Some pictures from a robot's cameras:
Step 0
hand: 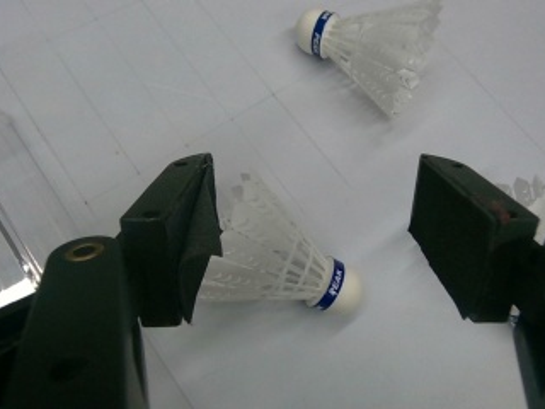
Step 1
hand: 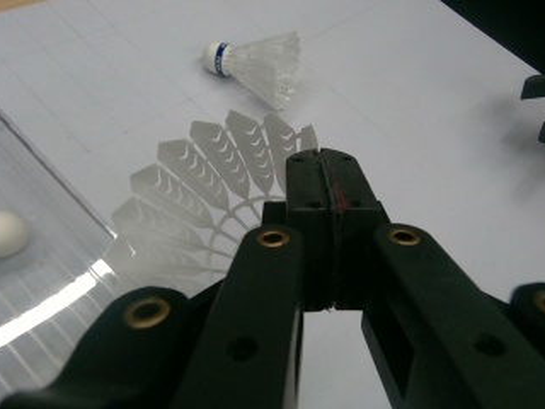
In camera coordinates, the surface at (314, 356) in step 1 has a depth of 23 cm.
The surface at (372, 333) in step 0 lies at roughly 19 cm from the camera.
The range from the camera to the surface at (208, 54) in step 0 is 23 cm.
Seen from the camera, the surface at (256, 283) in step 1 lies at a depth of 7 cm.
